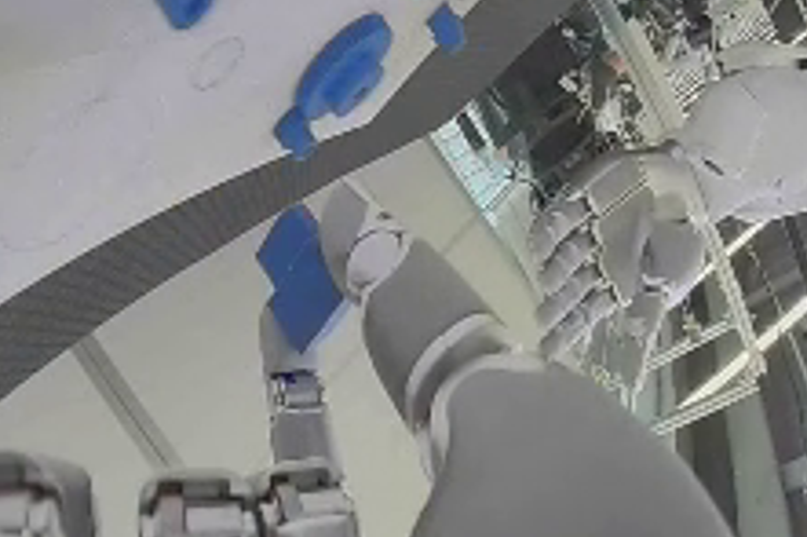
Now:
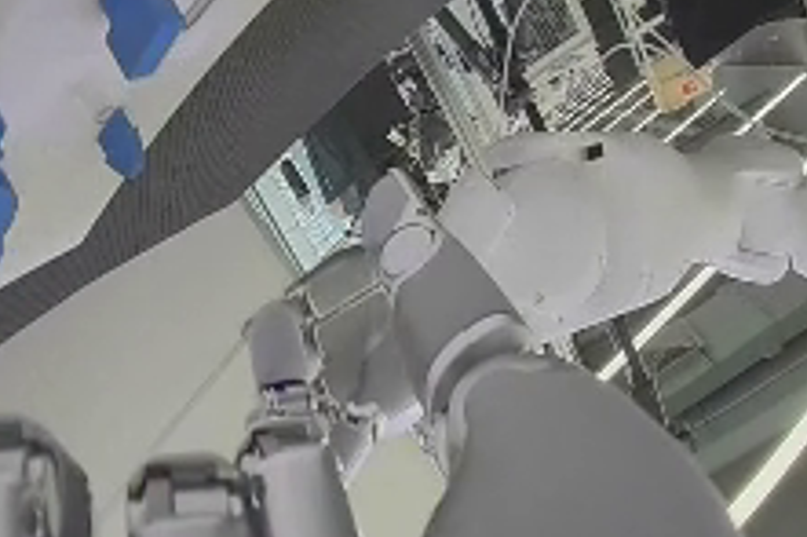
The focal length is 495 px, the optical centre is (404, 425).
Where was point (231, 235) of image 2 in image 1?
[417, 173]
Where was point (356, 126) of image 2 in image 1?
[528, 77]
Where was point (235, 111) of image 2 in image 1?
[486, 25]
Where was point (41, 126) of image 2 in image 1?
out of view
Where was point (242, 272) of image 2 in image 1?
[429, 204]
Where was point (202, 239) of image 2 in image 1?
[392, 171]
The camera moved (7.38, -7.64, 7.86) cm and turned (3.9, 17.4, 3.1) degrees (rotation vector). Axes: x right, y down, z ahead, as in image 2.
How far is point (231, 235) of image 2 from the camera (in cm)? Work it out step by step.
In image 1: (417, 173)
Lens distortion: too large to triangulate
Estimated depth ~ 129.5 cm
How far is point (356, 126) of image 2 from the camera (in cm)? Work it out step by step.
In image 1: (528, 77)
Lens distortion: too large to triangulate
Estimated depth ~ 183.5 cm
